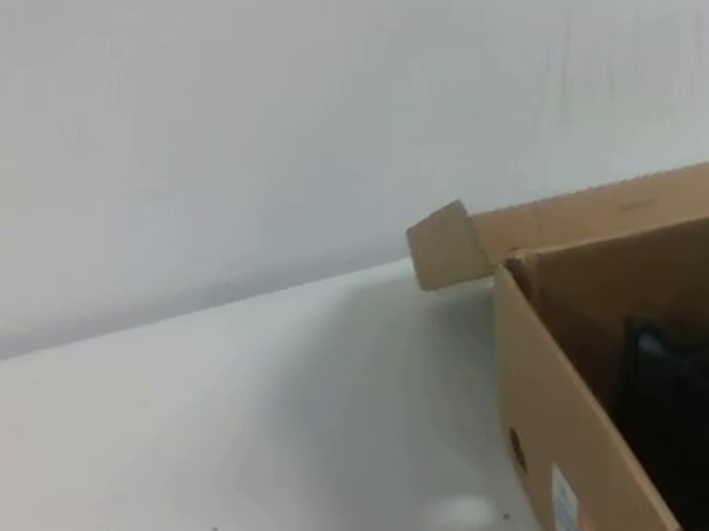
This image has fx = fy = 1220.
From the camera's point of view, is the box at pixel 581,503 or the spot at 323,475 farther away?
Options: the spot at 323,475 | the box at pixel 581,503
the spot at 323,475
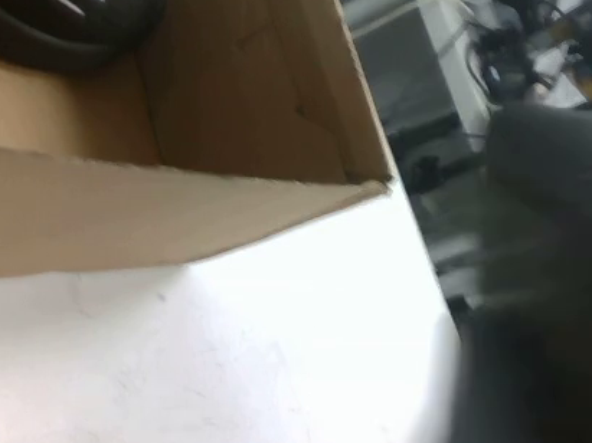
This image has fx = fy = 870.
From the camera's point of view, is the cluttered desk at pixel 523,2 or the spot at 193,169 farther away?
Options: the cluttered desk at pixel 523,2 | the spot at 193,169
the cluttered desk at pixel 523,2
